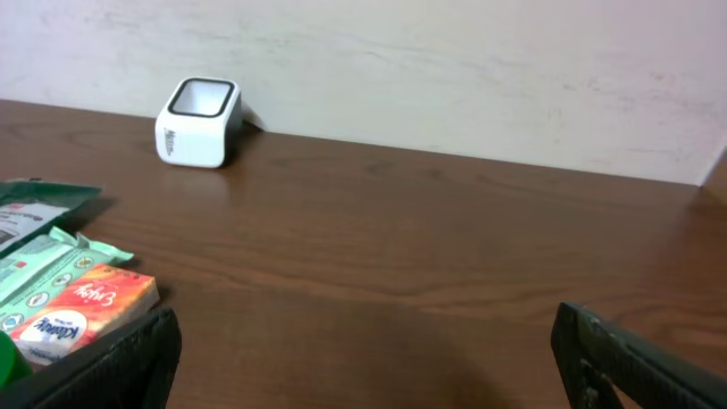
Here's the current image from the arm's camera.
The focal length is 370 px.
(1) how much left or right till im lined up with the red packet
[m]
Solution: left by 0.177
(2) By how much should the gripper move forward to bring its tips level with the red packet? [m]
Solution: 0.136
